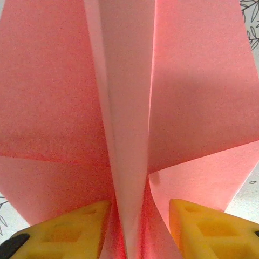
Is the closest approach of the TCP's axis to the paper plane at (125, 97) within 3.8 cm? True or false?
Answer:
false
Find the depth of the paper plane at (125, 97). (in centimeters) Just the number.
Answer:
7.3
